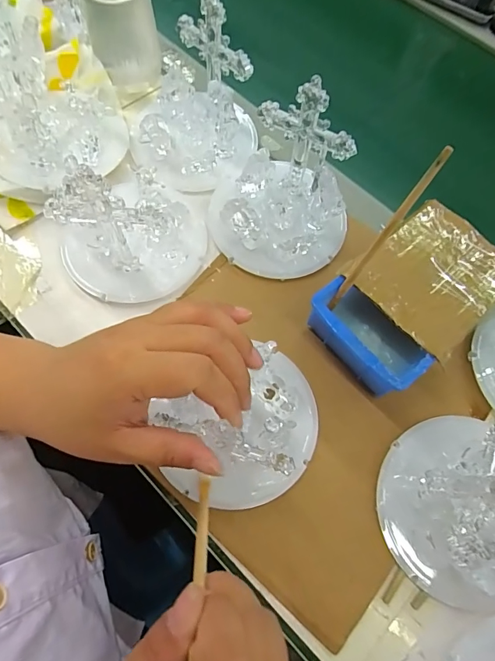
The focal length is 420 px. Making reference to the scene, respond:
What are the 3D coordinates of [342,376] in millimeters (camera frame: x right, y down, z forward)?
(81, 39, 357)

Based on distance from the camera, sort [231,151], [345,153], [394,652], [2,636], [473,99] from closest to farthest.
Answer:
[2,636], [394,652], [345,153], [231,151], [473,99]

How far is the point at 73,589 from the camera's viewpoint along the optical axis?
0.247 metres

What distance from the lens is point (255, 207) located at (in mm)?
387

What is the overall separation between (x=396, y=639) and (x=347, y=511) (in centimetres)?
8.6

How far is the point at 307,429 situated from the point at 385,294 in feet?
0.397

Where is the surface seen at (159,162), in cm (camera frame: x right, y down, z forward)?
(-8.9, -17.0, 42.4)

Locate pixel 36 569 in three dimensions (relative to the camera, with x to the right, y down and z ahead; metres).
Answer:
(-0.112, 0.127, 0.223)

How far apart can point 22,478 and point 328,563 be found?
8.39 inches

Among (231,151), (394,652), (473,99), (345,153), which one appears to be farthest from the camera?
(473,99)

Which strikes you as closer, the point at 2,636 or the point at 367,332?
the point at 2,636

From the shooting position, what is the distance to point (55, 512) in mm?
274

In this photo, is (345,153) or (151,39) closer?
(345,153)

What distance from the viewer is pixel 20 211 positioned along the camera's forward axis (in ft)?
1.265

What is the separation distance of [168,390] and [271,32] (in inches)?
27.16

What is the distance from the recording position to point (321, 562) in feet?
0.984

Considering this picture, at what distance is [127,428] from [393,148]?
44.5cm

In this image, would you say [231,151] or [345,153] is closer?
[345,153]

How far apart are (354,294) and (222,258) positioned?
0.409 ft

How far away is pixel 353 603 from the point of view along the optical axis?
0.291m

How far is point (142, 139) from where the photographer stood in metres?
0.396

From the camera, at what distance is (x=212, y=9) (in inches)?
13.59

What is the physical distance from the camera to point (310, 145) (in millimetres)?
352
